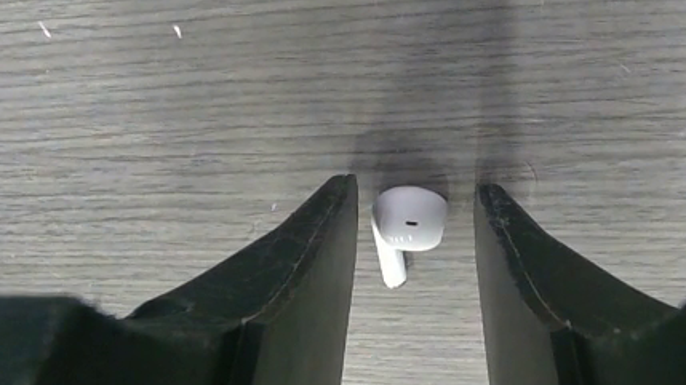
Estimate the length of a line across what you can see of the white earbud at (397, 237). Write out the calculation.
Actual size ~ 1.6 cm
Endpoints: (374, 237), (440, 237)
Size in the image = 440 - 374 = 66 px
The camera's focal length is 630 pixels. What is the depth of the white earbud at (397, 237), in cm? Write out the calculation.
Depth = focal length * actual size / size in the image = 630 * 1.6 / 66 = 15.3 cm
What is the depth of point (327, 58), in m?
0.140
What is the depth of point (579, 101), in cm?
13.6
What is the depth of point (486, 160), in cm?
14.5
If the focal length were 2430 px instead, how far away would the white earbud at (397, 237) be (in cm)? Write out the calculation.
Depth = focal length * actual size / size in the image = 2430 * 1.6 / 66 = 58.9 cm
